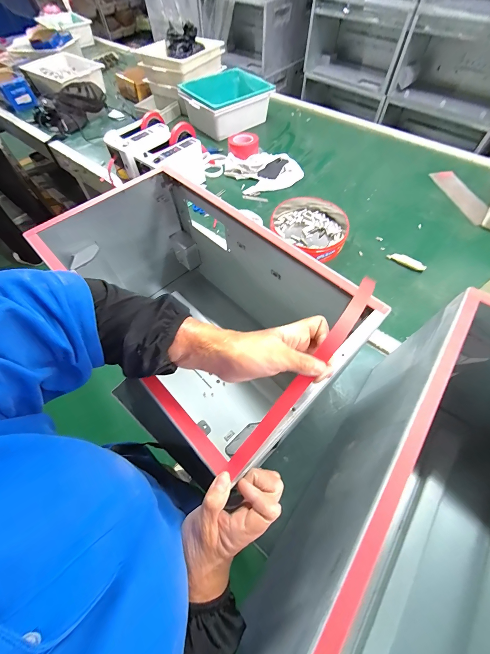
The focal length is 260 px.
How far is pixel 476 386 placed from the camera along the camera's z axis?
47.8 cm

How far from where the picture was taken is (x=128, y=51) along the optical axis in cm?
162.7

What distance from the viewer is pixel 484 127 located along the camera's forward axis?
108.2 cm

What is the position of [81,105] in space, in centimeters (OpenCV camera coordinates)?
(-79.2, -107.5, 128.4)

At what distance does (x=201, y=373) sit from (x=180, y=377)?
5.1cm

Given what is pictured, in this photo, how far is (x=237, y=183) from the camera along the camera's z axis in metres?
1.047

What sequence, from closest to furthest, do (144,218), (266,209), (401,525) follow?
(401,525) → (144,218) → (266,209)

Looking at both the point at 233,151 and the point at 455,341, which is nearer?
the point at 455,341

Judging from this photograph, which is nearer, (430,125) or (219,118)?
(219,118)

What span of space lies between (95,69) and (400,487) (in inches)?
84.26

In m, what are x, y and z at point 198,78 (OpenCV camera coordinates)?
(-0.209, -1.110, 1.181)

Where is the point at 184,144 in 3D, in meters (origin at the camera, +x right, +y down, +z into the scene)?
(-0.215, -0.644, 0.935)

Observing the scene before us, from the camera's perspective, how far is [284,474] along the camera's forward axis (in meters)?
0.524

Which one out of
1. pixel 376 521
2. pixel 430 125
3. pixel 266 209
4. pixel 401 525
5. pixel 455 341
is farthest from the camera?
pixel 430 125

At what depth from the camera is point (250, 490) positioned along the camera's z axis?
25.3cm

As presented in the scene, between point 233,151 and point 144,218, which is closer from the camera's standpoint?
point 144,218

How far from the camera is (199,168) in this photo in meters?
1.043

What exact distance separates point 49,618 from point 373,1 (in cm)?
180.3

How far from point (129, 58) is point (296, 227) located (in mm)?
1691

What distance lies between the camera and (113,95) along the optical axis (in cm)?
145.1

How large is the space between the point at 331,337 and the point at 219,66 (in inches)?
63.16

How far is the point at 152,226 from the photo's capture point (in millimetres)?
644

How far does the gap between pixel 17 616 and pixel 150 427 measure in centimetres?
47.0
